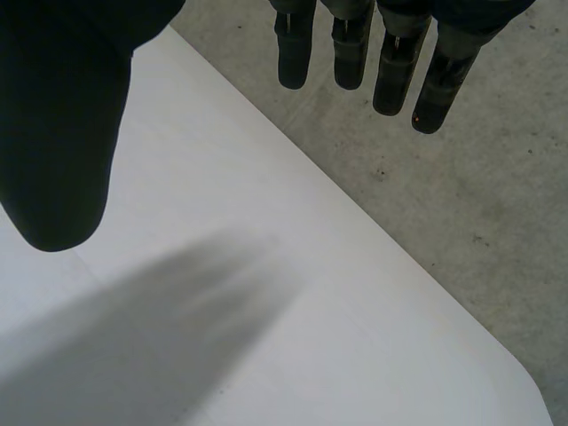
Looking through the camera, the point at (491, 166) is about 58.5 cm away.
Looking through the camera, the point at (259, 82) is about 72.9 cm away.
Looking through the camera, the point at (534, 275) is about 58.8 cm away.
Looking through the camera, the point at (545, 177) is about 55.6 cm away.
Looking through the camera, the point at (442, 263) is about 64.7 cm away.
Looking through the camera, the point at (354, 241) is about 55.4 cm away.
